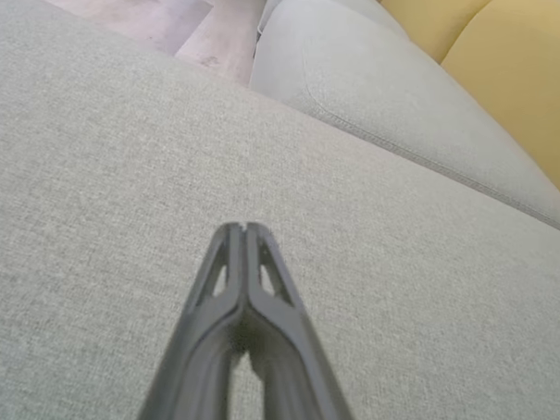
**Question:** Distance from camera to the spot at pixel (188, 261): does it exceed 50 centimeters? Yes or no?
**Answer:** No

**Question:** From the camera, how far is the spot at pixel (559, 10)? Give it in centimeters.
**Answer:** 121.5 centimeters

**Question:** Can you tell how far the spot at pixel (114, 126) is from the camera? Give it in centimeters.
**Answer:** 26.7 centimeters

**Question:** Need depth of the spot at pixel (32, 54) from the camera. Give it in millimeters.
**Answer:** 299 millimeters

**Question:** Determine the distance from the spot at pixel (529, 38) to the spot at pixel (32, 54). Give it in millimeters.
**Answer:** 1309 millimeters

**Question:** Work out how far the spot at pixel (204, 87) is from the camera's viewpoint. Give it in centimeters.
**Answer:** 38.9 centimeters

